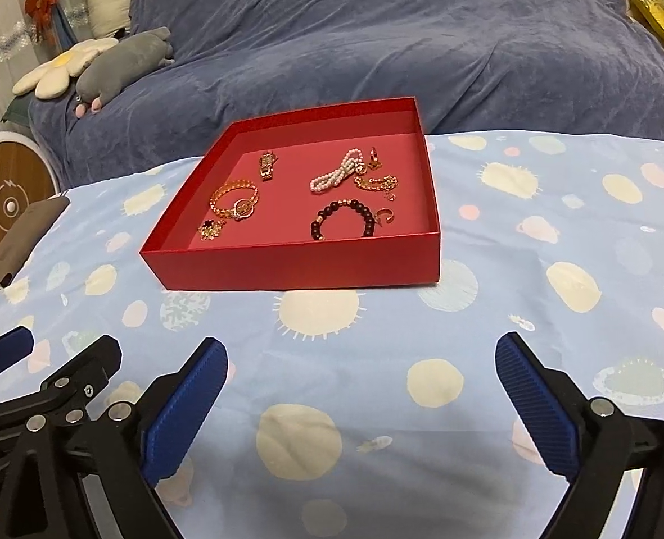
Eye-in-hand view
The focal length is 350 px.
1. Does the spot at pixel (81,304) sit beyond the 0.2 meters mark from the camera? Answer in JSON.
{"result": true}
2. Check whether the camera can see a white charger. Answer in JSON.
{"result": false}
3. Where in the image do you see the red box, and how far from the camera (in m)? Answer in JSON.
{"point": [297, 264], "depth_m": 0.243}
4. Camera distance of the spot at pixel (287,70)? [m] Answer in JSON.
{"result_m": 0.748}
